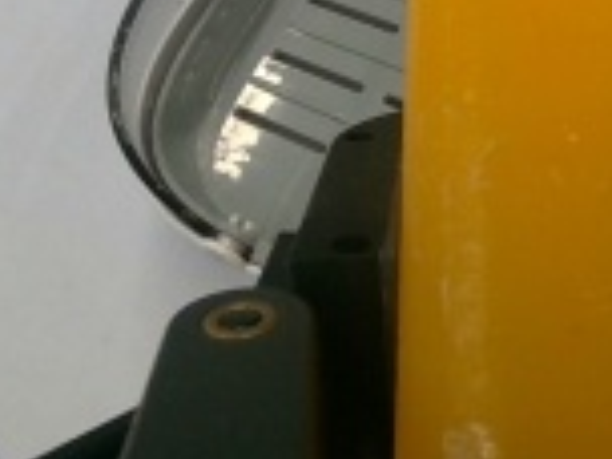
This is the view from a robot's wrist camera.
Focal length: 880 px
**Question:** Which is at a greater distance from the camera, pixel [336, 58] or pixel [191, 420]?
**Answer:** Looks like pixel [336, 58].

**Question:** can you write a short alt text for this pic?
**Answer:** a close-up of a dark gripper part beside an orange block, with a slotted grey tray behind.

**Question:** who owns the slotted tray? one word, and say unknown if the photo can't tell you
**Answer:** unknown

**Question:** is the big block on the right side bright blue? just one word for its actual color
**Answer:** orange

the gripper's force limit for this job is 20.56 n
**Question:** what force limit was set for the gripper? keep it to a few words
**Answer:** 20.56 n

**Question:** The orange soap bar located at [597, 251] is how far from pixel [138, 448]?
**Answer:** approx 4.1 cm

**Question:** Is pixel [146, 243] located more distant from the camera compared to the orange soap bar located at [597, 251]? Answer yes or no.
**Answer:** Yes.

